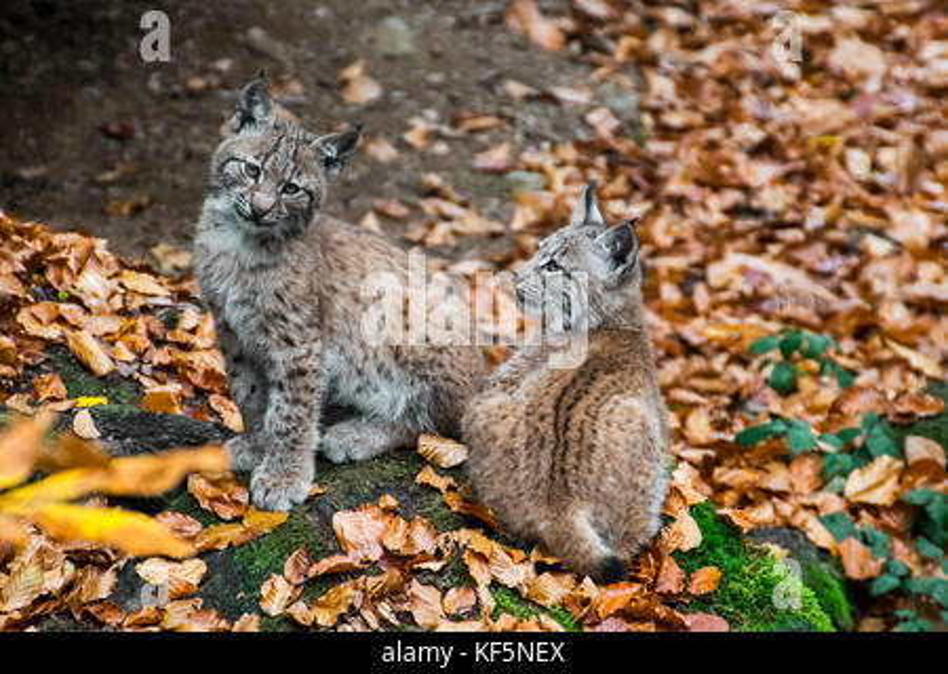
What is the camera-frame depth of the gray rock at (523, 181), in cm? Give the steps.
Opposite edges: (505, 179), (545, 180)
Actual size parallel to the image plane ≈ 34.8 cm
Size in pixels = √((545 − 505)² + (180 − 179)²) = 40 px
Focal length ≈ 930 px
Distance from the camera = focal length × actual size ÷ size in pixels = 930 × 34.8 ÷ 40 = 809.1 cm
